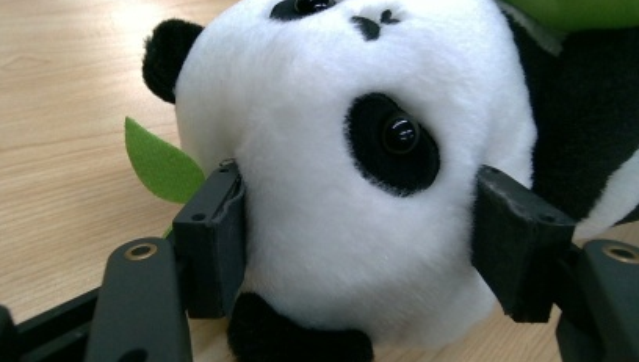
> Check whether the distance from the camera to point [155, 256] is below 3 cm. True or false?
False
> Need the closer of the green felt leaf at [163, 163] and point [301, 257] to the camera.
point [301, 257]
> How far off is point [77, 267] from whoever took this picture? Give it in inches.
5.0
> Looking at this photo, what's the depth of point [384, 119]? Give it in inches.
3.5
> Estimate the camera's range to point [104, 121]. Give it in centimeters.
17.3
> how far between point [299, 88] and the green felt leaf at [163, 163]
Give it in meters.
0.055
